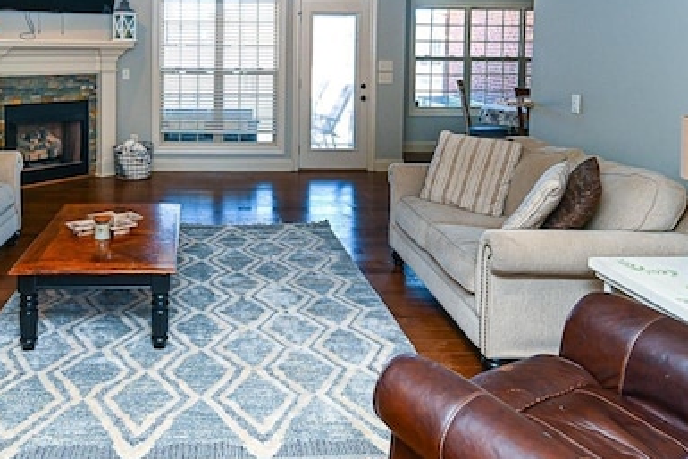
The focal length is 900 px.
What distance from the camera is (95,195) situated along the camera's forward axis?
853 centimetres

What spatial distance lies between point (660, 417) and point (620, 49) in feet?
9.98

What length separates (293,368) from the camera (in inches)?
155

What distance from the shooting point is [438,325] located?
471cm

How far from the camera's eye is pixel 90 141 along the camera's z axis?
9.88 metres

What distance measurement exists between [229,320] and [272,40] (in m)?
6.33

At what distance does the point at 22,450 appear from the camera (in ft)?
10.2

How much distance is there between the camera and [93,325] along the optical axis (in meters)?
4.46

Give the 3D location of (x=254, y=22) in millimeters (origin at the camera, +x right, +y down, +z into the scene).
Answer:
(-1025, -2378, 10273)

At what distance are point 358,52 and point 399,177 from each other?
493 cm

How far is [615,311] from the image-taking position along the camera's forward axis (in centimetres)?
265

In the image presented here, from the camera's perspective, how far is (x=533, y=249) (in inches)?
148

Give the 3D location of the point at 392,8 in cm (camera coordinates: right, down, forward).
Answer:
(55, -255, 1032)

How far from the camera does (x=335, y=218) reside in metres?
7.59

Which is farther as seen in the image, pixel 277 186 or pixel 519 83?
pixel 519 83

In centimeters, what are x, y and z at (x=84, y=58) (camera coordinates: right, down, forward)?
(-279, -185, 963)

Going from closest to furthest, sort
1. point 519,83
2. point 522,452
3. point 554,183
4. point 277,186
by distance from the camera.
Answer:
point 522,452 → point 554,183 → point 277,186 → point 519,83

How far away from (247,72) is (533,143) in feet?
17.9

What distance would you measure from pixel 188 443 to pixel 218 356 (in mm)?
903

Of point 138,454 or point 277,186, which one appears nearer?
point 138,454

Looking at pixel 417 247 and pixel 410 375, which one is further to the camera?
pixel 417 247

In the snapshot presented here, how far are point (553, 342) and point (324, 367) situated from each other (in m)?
1.00

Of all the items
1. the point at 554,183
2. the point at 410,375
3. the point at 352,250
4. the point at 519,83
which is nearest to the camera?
the point at 410,375
